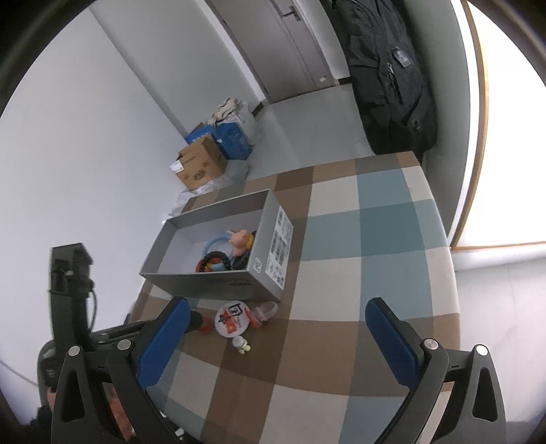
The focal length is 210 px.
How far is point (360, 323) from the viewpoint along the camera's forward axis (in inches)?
5.94

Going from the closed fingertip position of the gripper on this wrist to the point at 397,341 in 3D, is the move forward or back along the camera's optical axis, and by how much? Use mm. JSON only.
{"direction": "back", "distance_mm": 62}

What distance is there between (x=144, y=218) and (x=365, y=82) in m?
1.142

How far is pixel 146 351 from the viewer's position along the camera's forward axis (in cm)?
6.0

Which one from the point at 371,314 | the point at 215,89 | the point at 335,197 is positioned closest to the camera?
the point at 371,314

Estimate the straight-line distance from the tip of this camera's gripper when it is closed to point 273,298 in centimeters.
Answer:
6.6

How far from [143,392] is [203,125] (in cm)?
165.9

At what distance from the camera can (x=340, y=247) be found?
20.4cm

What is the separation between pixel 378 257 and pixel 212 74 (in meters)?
2.062

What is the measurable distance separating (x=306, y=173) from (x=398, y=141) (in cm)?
23.0

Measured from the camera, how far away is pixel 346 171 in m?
0.269

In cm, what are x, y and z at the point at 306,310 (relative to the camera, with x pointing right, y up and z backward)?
(2.5, -6.5, -18.0)

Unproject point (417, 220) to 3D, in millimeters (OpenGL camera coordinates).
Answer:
(139, 18, -178)

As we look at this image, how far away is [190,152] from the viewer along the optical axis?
1.035 metres

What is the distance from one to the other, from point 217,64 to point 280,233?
7.081 ft

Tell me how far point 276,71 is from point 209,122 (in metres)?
1.233

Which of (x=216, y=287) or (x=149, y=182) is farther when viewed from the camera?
(x=149, y=182)

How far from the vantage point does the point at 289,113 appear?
1.704 meters

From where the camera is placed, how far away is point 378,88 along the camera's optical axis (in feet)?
0.932

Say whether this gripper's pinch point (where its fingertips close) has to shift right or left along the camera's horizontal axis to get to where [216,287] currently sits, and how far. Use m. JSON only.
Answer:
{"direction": "left", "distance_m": 0.060}

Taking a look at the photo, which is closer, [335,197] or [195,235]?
[335,197]

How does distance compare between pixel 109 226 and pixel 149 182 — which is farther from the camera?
pixel 149 182

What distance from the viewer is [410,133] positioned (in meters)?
0.299

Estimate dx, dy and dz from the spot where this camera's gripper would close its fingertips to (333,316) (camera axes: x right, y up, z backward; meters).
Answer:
(0.045, -0.030, -0.036)

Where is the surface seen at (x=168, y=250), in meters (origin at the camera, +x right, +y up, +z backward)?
(-0.160, -0.018, -0.277)

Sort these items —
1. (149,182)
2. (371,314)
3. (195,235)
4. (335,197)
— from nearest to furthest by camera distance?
(371,314) < (335,197) < (195,235) < (149,182)

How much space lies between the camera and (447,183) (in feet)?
1.039
